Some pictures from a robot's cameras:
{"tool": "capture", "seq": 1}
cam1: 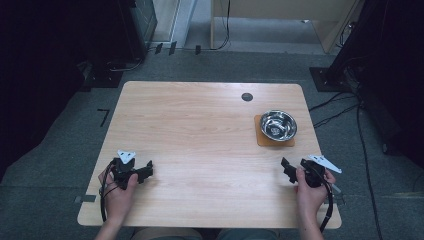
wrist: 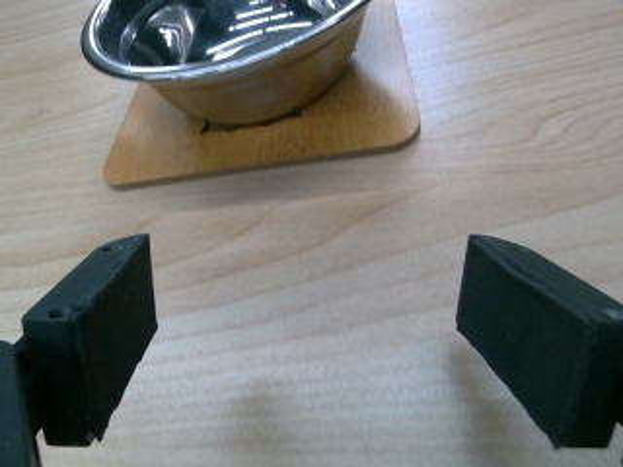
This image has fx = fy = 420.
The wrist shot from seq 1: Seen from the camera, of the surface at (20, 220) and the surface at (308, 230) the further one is the surface at (20, 220).
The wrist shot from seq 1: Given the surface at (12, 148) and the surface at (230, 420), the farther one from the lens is the surface at (12, 148).
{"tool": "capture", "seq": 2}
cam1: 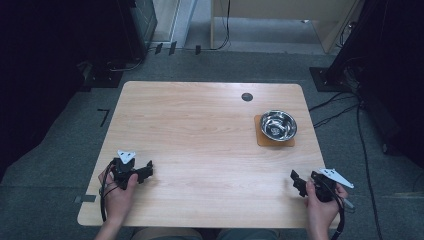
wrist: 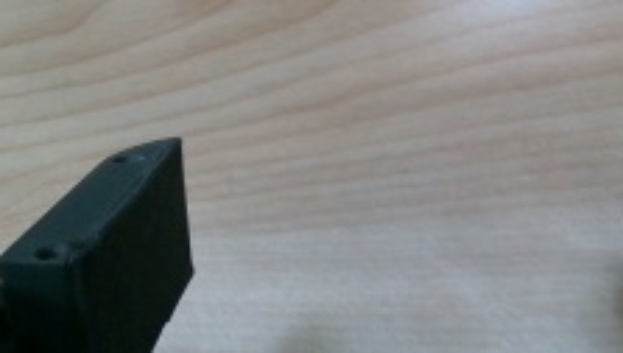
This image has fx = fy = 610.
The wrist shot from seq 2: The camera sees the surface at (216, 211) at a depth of 5.5 inches.
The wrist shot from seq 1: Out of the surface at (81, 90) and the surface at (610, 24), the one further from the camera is the surface at (81, 90).
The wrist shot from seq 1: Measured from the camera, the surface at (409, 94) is 7.0 inches away.
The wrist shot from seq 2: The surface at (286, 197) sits 5.4 inches from the camera.
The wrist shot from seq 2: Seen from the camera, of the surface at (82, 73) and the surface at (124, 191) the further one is the surface at (82, 73).
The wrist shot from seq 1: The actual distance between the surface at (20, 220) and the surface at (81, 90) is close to 4.0 inches.
